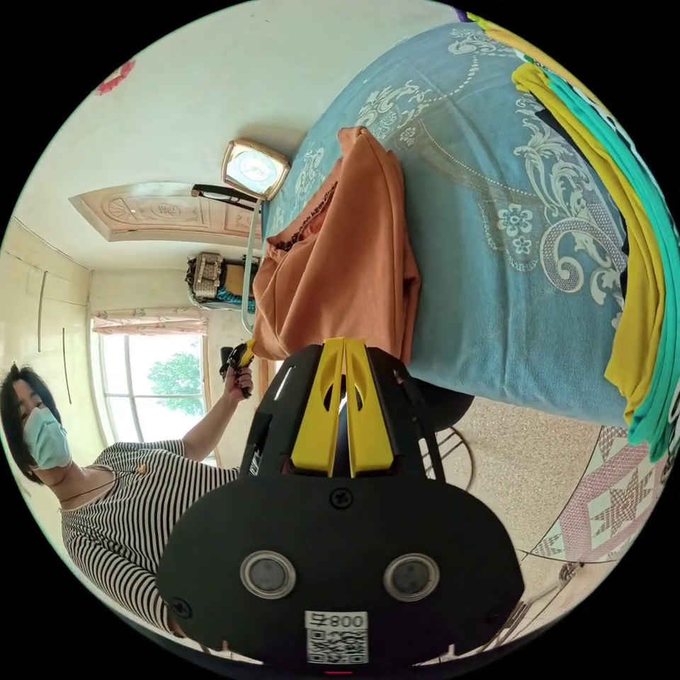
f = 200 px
<question>For this image, is the spot at (270, 189) less than 2000 mm away from the camera?</question>
<answer>Yes</answer>
<question>Tell me the distance from the viewpoint to the spot at (489, 491). Report lengths in mm. Just the number.</question>
<answer>634</answer>
<question>depth check: the spot at (184, 349) beyond the spot at (516, 338)?</question>
<answer>Yes</answer>
<question>Depth reading at the spot at (413, 278)? Report lengths in mm. Just the number.</question>
<answer>259</answer>
